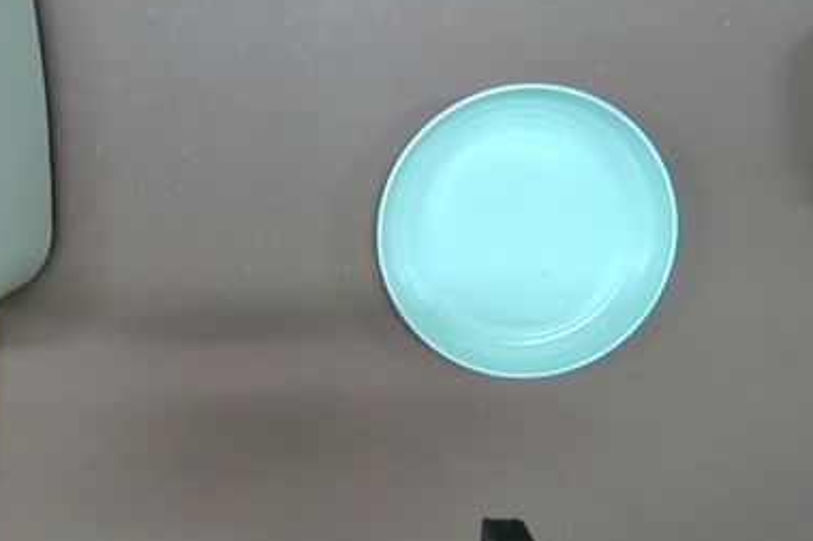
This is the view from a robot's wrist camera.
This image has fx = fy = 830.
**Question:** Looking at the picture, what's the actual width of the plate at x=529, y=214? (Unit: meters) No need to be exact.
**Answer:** About 0.20 m.

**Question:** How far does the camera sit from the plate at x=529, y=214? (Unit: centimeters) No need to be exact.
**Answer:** 57 cm.

